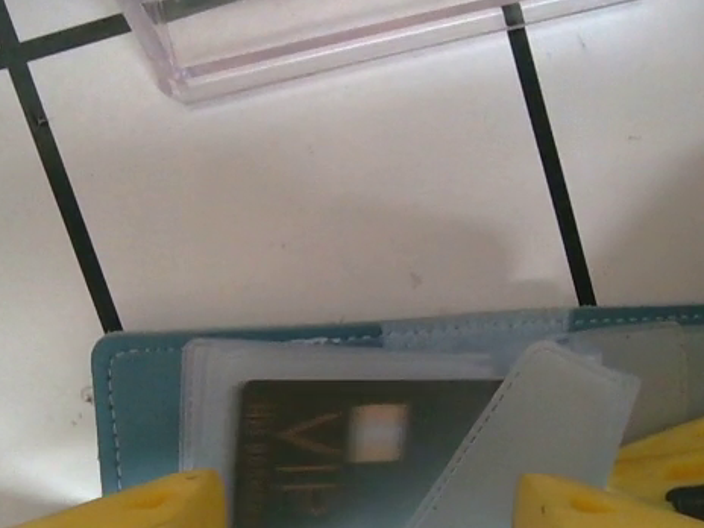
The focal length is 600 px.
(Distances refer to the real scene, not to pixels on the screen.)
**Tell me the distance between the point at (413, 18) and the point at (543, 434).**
about 3.4 inches

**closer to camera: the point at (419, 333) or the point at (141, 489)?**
the point at (141, 489)

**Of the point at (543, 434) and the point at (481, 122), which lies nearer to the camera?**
the point at (543, 434)

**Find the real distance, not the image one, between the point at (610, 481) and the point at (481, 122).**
about 3.0 inches

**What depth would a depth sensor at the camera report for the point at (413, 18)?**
about 4.9 inches

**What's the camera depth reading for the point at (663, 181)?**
about 5.2 inches

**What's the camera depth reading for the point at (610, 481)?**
about 4.4 inches

